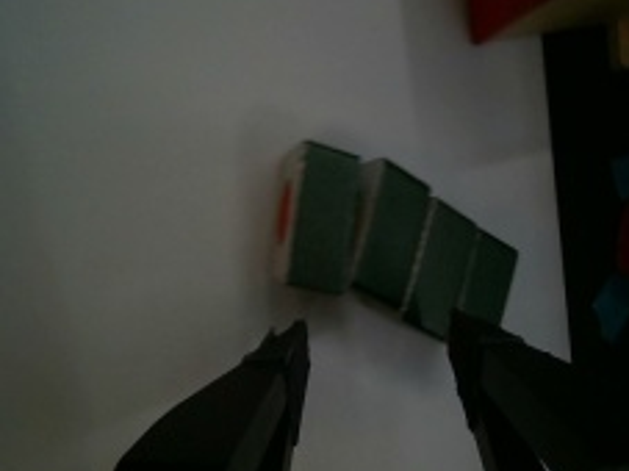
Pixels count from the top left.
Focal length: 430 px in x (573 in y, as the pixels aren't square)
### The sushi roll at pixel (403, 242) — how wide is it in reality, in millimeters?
22mm, roughly.

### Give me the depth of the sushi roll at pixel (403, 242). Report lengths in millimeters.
Maybe 158mm.

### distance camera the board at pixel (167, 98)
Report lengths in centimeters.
About 15.4cm.

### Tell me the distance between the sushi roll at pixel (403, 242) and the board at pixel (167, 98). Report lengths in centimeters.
Roughly 9.3cm in a straight line.

